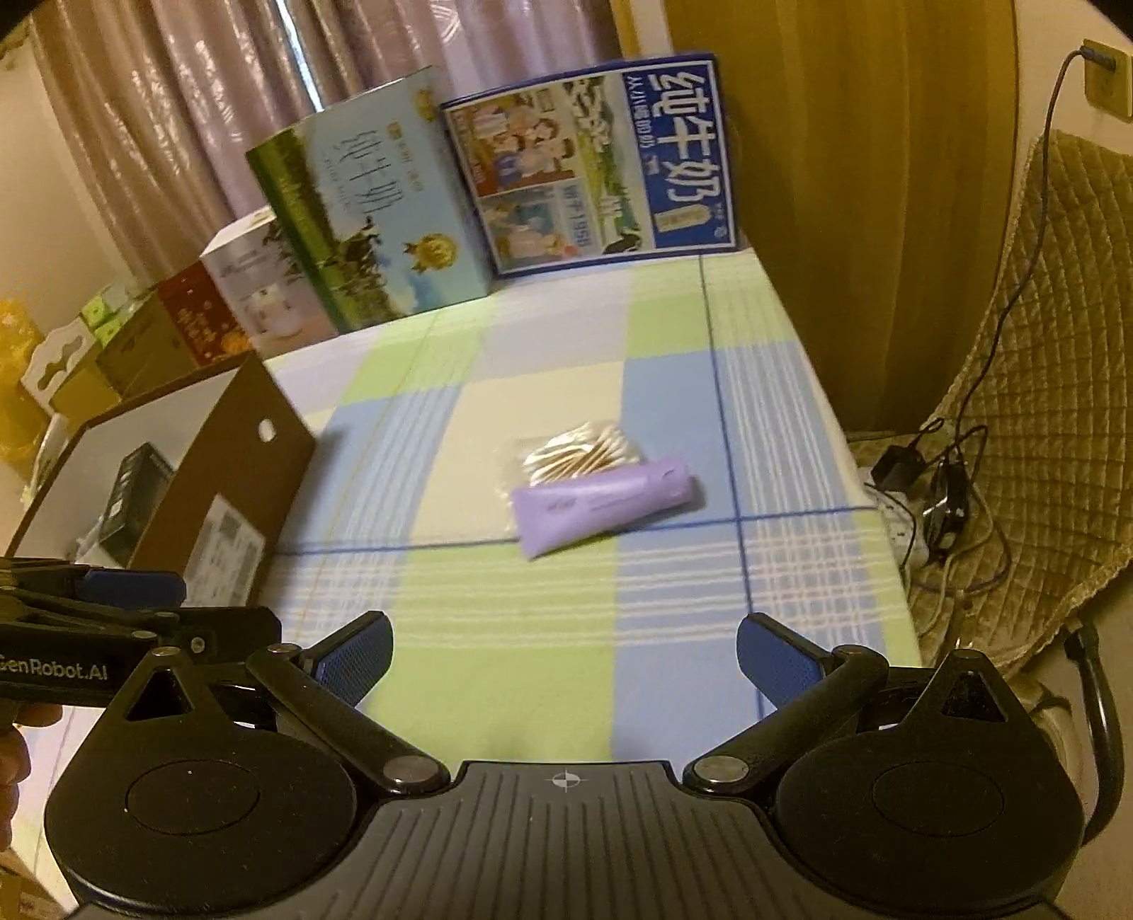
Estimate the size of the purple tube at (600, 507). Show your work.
Actual size ≈ 11.2 cm
Opposite edges: (518, 525), (693, 487)
Size in pixels = √((693 − 518)² + (525 − 487)²) = 179 px
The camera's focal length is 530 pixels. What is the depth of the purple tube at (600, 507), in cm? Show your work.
Depth = focal length × actual size / size in pixels = 530 × 11.2 / 179 = 33.2 cm
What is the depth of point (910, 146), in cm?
47.0
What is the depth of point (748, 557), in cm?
29.5
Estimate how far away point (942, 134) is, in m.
0.444
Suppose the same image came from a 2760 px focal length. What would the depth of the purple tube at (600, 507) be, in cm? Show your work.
Depth = focal length × actual size / size in pixels = 2760 × 11.2 / 179 = 172.7 cm
